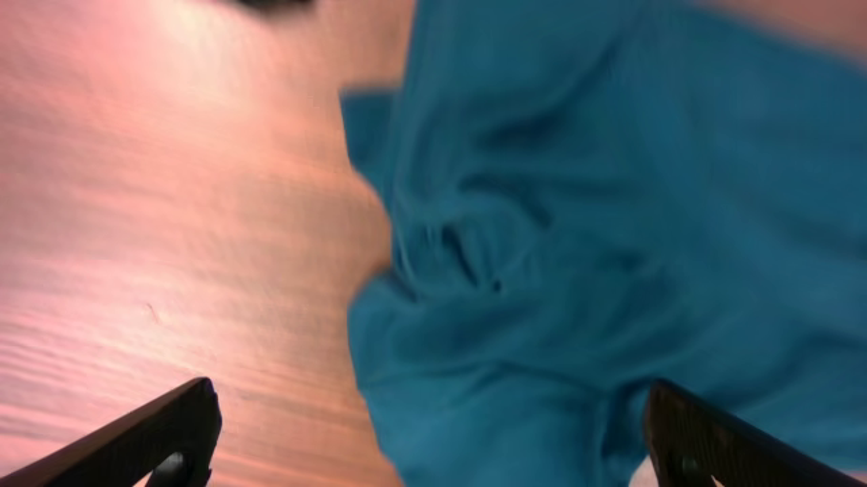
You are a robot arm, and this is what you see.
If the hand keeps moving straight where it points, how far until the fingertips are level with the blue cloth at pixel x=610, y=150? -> 0.194 metres
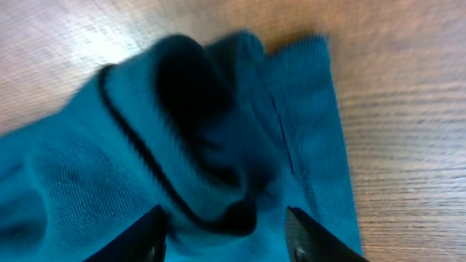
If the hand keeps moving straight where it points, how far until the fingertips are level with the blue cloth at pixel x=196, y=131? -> 0.017 metres
